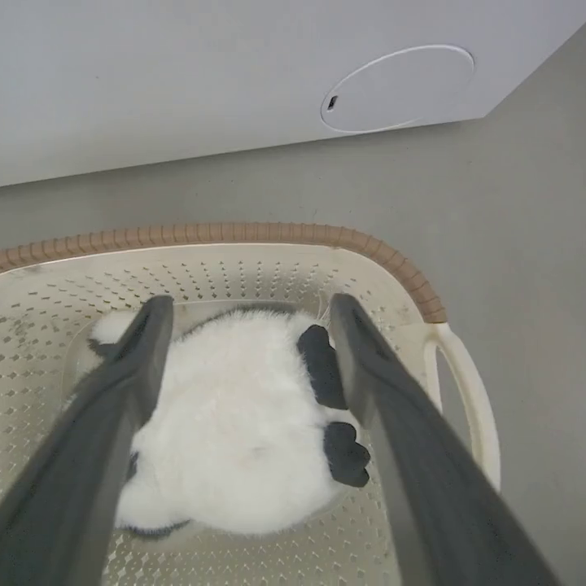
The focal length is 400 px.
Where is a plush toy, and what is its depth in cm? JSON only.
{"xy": [247, 452], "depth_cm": 23.8}
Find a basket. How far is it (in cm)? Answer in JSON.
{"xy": [1, 320], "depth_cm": 26.6}
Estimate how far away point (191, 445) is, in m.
0.242
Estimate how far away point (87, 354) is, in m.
0.352
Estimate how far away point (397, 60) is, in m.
0.258
